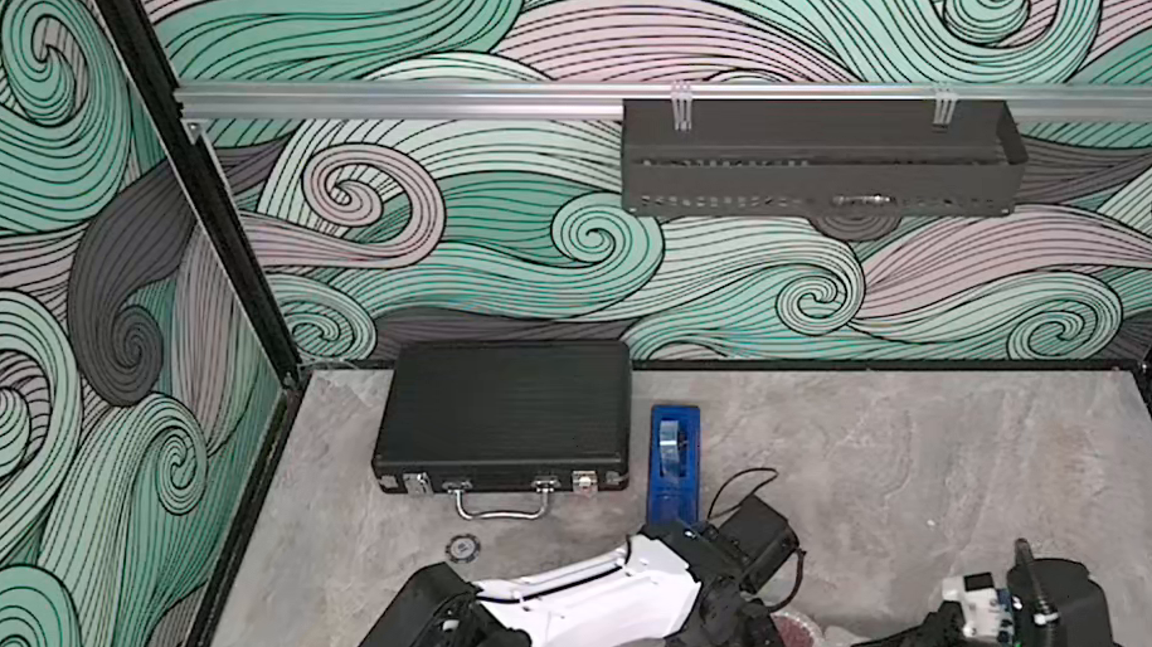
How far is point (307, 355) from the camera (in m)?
1.273
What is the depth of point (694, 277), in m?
1.166
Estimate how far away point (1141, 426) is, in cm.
118.5
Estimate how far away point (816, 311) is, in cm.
122.7
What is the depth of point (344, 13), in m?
0.929
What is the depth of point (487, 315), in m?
1.236
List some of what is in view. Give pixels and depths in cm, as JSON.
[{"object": "black carrying case", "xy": [562, 423], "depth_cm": 110.1}]
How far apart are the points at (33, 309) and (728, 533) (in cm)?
63.4
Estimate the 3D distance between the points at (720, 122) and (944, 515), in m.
0.515
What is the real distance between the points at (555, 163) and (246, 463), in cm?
55.8
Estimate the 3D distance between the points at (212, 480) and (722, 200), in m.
0.693
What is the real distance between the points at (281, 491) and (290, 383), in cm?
21.9
